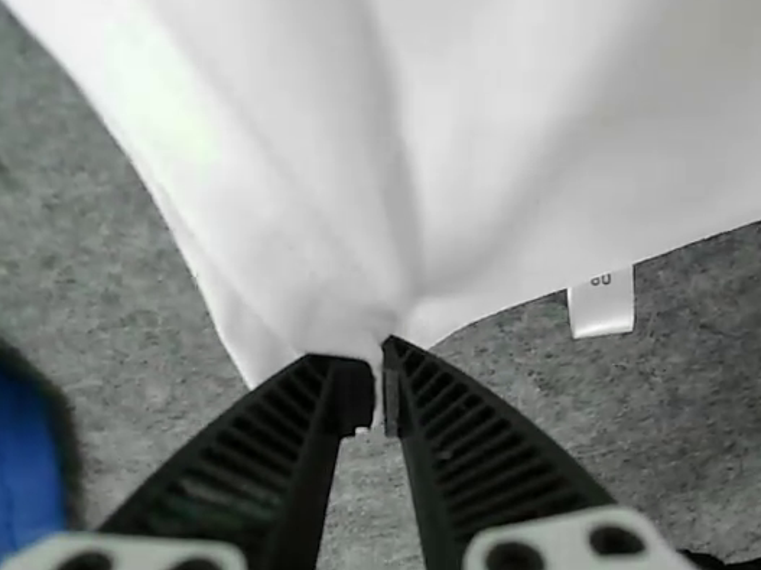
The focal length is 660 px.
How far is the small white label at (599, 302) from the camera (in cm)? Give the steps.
Real size ~ 1.5 cm
Edges: (567, 306), (635, 298)
Size in pixels = sqrt((635 - 567)**2 + (306 - 298)**2) = 68 px
Distance = focal length * real size / size in pixels = 660 * 1.5 / 68 = 14.6 cm
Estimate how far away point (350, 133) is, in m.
0.114
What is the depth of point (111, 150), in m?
0.114
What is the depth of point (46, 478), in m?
0.148
